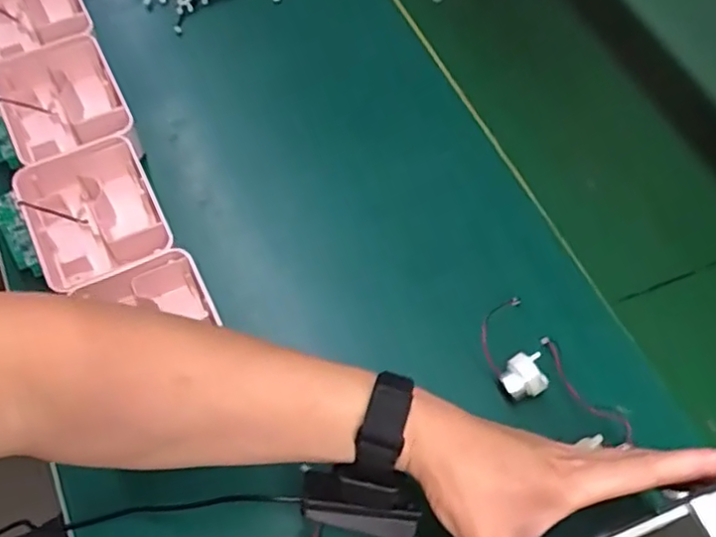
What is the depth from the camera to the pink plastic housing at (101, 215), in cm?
54.8
